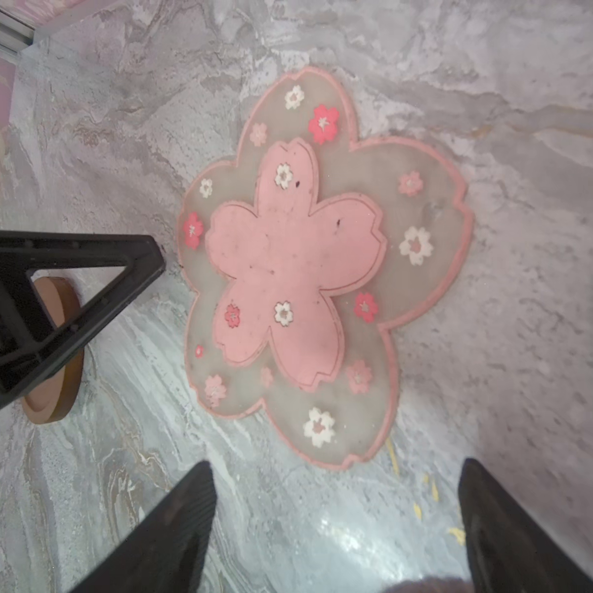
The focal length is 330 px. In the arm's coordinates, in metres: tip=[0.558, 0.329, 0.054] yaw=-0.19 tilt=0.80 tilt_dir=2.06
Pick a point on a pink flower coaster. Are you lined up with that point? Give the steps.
Pink flower coaster: pixel (326, 227)
Going straight down, the gripper lands at: (376, 448)
Offset right in the image ≈ -0.019 m
Offset up in the image ≈ 0.079 m
Image right, in the arm's axes = (cos(yaw), sin(yaw)) = (cos(-0.19), sin(-0.19)) = (0.982, -0.189)
Image up, in the arm's axes = (-sin(yaw), cos(yaw)) = (0.189, 0.982)
Move = offset right * image right + offset up * image up = -0.019 * (0.982, -0.189) + 0.079 * (0.189, 0.982) = (-0.004, 0.081) m
Target = tip + move = (0.558, 0.329) + (-0.004, 0.081) = (0.554, 0.410) m
Distance to move = sqrt((-0.004)^2 + 0.081^2) = 0.081 m
Lined up (within 0.02 m)? 0.081 >= 0.02, so no
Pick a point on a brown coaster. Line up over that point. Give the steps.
Brown coaster: pixel (46, 404)
Going straight down, the gripper lands at: (376, 448)
Offset right in the image ≈ -0.276 m
Offset up in the image ≈ -0.012 m (measured in the arm's xy plane; from this camera angle, the point appears above the landing spot)
Image right, in the arm's axes = (cos(yaw), sin(yaw)) = (cos(-0.19), sin(-0.19)) = (0.982, -0.189)
Image up, in the arm's axes = (-sin(yaw), cos(yaw)) = (0.189, 0.982)
Move = offset right * image right + offset up * image up = -0.276 * (0.982, -0.189) + (-0.012) * (0.189, 0.982) = (-0.273, 0.040) m
Target = tip + move = (0.558, 0.329) + (-0.273, 0.040) = (0.285, 0.369) m
Distance to move = sqrt((-0.273)^2 + 0.040^2) = 0.276 m
Already lined up (within 0.02 m)? 0.276 >= 0.02, so no
